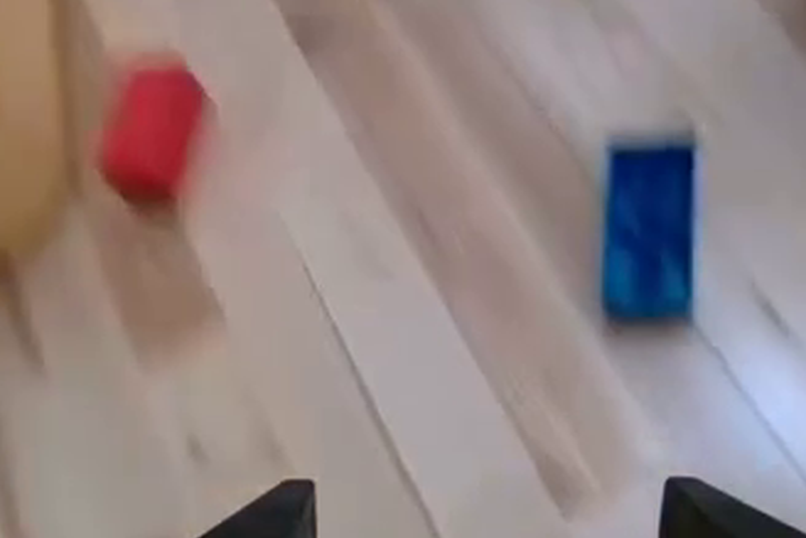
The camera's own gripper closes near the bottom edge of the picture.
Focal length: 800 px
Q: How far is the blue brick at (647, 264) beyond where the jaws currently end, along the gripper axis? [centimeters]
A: 18.8 cm ahead.
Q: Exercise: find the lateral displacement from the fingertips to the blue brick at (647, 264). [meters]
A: I'd say 0.075 m right.
